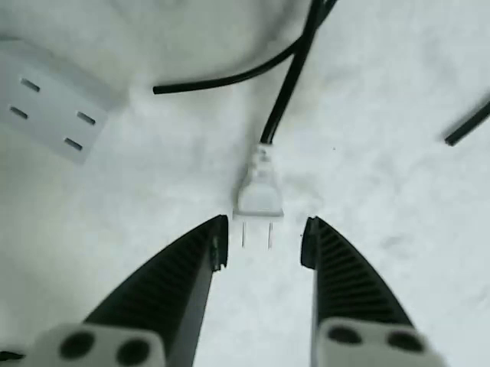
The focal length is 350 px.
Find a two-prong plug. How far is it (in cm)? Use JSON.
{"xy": [259, 193], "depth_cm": 15.5}
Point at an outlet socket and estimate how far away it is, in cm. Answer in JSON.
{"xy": [48, 107], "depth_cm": 14.5}
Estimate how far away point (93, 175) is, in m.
0.16
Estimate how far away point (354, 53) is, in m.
0.14
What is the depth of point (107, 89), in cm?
14.2
